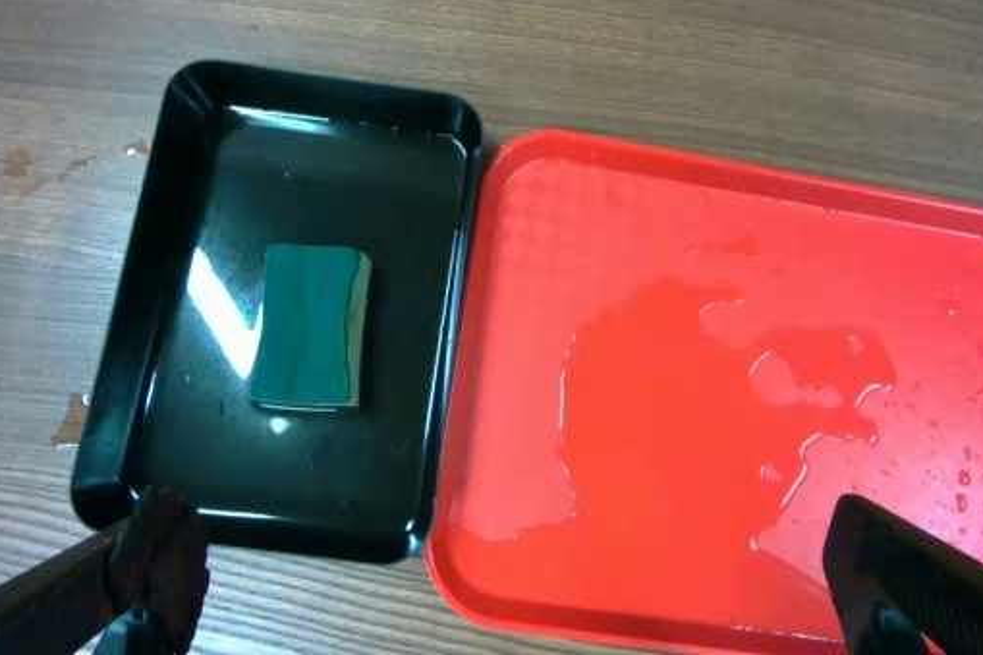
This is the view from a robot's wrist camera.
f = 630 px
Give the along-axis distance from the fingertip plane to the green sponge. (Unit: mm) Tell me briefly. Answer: The green sponge: 228 millimeters.
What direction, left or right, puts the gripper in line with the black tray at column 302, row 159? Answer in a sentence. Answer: I'm going with left.
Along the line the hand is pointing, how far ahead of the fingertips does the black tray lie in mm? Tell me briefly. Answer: 328 millimeters.
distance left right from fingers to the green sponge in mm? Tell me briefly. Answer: About 116 millimeters to the left.
